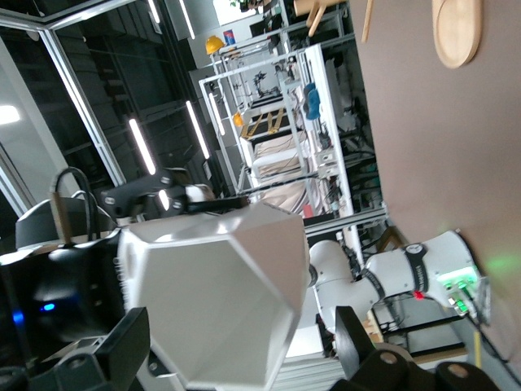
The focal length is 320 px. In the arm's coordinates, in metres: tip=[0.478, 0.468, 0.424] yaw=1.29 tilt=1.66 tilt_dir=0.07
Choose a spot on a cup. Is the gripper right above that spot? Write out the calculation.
Cup: at (212, 300)
Spot straight below the gripper: (284, 302)
Gap right in the image ≈ 0.002 m
Gap up in the image ≈ -0.015 m
Image right, in the arm's axes = (cos(yaw), sin(yaw)) = (cos(1.29), sin(1.29)) = (0.277, 0.961)
Image up, in the arm's axes = (-sin(yaw), cos(yaw)) = (-0.961, 0.277)
Move = gap right · image right + gap up · image up = 0.002 · (0.277, 0.961) + (-0.015) · (-0.961, 0.277) = (0.015, -0.002) m
New position = tip + move = (0.478, 0.468) + (0.015, -0.002) = (0.493, 0.466) m
Length of the move = √(0.015² + (-0.002)²) = 0.015 m
Lined up (within 0.02 m)? 0.015 < 0.02, so yes
